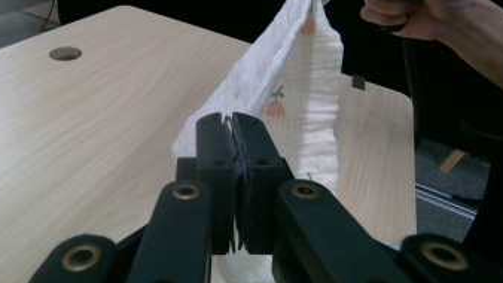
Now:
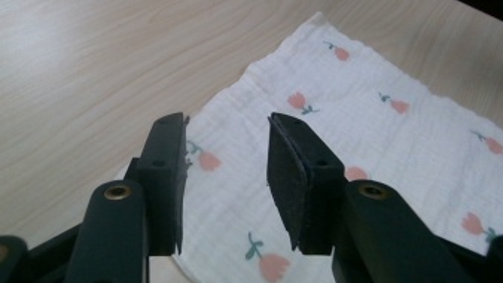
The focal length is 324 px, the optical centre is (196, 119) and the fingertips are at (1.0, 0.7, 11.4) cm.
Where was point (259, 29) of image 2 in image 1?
[128, 105]
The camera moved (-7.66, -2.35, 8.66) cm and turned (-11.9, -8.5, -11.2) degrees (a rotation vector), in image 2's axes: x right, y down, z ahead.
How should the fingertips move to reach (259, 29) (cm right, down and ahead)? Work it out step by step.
In image 1: (128, 105)
Lens distortion: small
Corrected for the turn = (128, 105) rotated by (11.9, 8.5, 11.2) degrees = (186, 29)
Shift in x = 186 - 259 = -73 px
Pixels from centre = 186 - 196 = -10 px
Depth = (focal length * move right - pixels from centre * move ahead) / shift = (324 * (-7.66) - (-10) * 8.66) / (-73) = (-2481.84 - (-86.6)) / (-73) = -2395.24 / (-73) = 32.8 cm
Right of the camera = (x - centre x) * depth / focal length = (259 - 196) * 32.8 / 324 = 6.4 cm
Down from the camera = (y - centre y) * depth / focal length = (29 - 119) * 32.8 / 324 = -9.1 cm
Offset = (right, down, depth) - fingertips = (6.4, -9.1, 32.8) - (1.0, 0.7, 11.4) = (5.4, -9.8, 21.4) cm
Between the fingers? no
